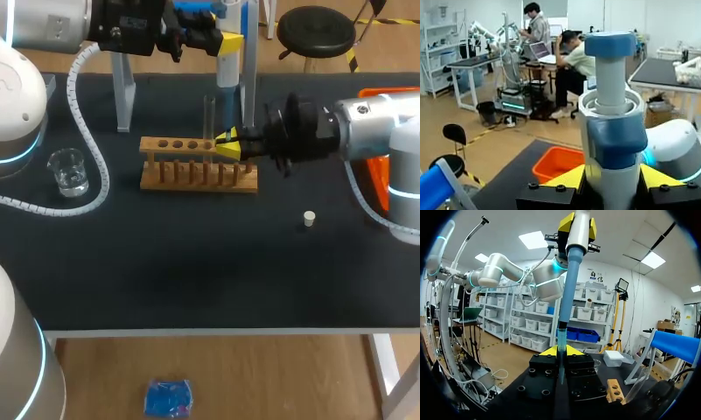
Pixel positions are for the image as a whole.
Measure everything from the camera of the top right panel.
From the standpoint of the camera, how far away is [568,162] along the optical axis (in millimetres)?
723

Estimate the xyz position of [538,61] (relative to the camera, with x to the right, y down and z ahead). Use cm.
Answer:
(-30.0, -55.4, 262.8)

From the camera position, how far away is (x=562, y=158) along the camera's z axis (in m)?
0.73

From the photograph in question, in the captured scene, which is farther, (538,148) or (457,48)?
(457,48)

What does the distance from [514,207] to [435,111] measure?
341.6 centimetres

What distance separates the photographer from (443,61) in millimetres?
4062

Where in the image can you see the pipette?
(612, 138)

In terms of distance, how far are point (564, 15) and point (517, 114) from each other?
3768 mm

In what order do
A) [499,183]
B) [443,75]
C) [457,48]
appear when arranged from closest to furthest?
[499,183] < [443,75] < [457,48]

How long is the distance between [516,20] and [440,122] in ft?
14.46

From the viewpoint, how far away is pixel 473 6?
4644 millimetres

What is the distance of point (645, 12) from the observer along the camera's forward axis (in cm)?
436.0

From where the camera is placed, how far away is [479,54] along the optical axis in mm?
5084

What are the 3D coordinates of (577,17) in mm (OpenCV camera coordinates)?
(381, -2407, 5350)

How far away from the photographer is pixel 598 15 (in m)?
5.06

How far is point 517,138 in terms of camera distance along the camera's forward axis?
95.58 inches

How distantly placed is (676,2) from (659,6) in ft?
1.42
